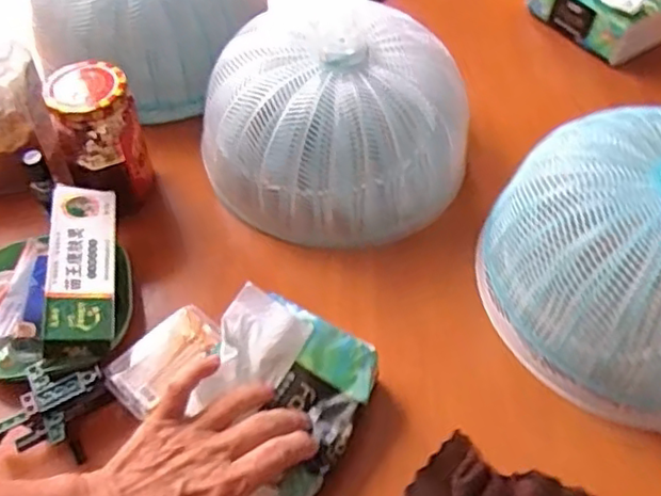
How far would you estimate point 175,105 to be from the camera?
27.48 inches

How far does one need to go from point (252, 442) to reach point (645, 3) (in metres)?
0.611

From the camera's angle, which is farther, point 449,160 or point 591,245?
point 449,160

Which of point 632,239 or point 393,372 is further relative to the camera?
point 393,372

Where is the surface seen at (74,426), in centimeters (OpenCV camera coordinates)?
(-19.2, 13.3, 52.5)

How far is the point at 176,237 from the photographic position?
2.131 feet

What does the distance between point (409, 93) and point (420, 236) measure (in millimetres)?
124

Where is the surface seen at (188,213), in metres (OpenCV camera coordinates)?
(-0.133, -0.032, 0.648)

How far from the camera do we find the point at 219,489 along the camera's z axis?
1.296 ft

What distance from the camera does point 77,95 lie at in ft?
1.820

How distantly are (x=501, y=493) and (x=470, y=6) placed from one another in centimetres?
69.6

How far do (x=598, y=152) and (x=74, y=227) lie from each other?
1.304 ft

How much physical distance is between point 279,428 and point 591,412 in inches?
8.99

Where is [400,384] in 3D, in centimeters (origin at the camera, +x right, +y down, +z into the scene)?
(5.2, 10.2, 52.6)

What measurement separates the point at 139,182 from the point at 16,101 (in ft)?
0.425

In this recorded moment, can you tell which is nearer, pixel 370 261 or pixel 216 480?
pixel 216 480

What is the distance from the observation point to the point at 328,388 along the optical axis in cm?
48.3

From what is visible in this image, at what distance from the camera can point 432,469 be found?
0.476m

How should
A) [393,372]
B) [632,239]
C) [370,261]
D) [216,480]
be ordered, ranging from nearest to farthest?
[216,480] < [632,239] < [393,372] < [370,261]

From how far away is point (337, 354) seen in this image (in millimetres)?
488

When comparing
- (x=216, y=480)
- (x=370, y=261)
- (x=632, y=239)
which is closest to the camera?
(x=216, y=480)

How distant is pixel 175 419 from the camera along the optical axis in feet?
1.393

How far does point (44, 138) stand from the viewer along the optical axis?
0.644m
